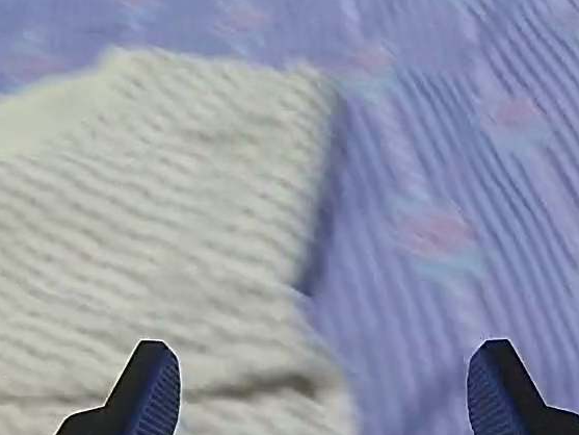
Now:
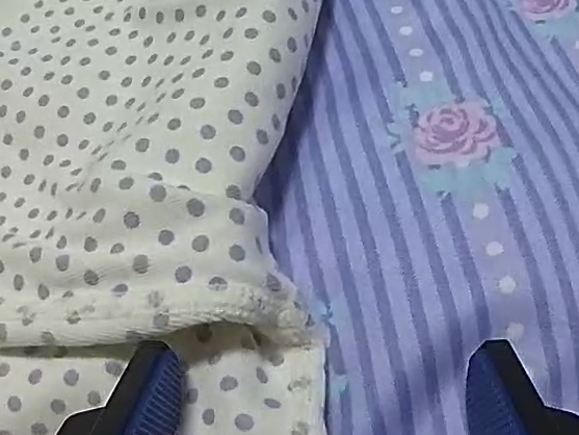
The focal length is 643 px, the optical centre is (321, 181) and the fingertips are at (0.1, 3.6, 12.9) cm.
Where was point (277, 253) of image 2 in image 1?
[313, 326]
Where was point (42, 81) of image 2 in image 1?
[112, 185]
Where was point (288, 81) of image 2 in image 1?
[316, 197]
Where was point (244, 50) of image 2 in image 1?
[281, 171]
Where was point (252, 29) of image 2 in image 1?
[285, 155]
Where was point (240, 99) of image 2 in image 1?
[280, 210]
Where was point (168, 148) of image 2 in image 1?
[229, 247]
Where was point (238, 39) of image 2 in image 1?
[275, 162]
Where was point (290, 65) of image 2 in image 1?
[317, 184]
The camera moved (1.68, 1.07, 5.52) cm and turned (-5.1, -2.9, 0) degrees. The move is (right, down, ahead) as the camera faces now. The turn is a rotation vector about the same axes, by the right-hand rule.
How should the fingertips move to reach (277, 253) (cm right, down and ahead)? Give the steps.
Same point in image 1: (313, 326)
Lens distortion: small
Without the rotation = (313, 326) rotated by (5.1, 2.9, 0) degrees = (345, 267)
Disparity in x = 345 - 277 = 68 px
Pixels from centre = 345 - 321 = 24 px
Depth = (focal length × move right - pixels from centre × move ahead) / disparity = (643 × 1.68 - 24 × 5.52) / 68 = (1080.24 - 132.48) / 68 = 947.76 / 68 = 13.9 cm
Right of the camera = (x - centre x) × depth / focal length = (277 - 321) × 13.9 / 643 = -1.0 cm
Down from the camera = (y - centre y) × depth / focal length = (253 - 181) × 13.9 / 643 = 1.6 cm
Offset = (right, down, depth) - fingertips = (-1.0, 1.6, 13.9) - (0.1, 3.6, 12.9) = (-1.1, -2.0, 1.0) cm
If I closed now, would that point be between the fingertips? maybe
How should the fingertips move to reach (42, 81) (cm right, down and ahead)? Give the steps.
Same point in image 1: (112, 185)
Lens distortion: too large to triangulate
Depth by eye ≈ 16.9 cm
Right of the camera ≈ -8.0 cm
Down from the camera ≈ -2.8 cm
Offset = (right, down, depth) - fingertips = (-8.0, -2.8, 16.9) - (0.1, 3.6, 12.9) = (-8.1, -6.4, 4.0) cm
If I closed now, would that point be between the fingertips? no
